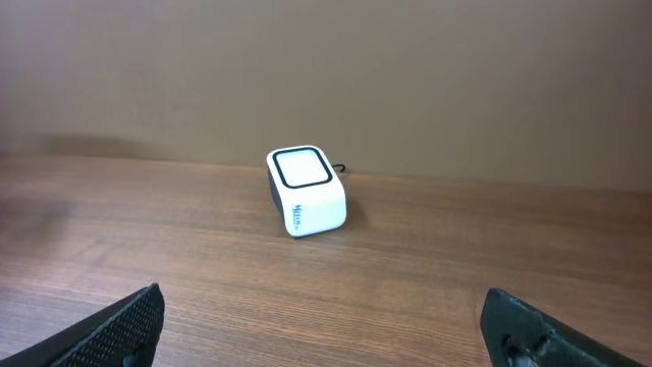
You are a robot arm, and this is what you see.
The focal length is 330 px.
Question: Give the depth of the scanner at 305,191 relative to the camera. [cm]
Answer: 44.2cm

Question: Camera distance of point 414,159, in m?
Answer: 0.601m

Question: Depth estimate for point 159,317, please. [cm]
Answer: 9.3cm

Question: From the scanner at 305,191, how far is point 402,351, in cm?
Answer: 22.5cm

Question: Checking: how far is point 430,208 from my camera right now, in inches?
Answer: 20.2in

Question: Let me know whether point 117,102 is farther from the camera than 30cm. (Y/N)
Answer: Y

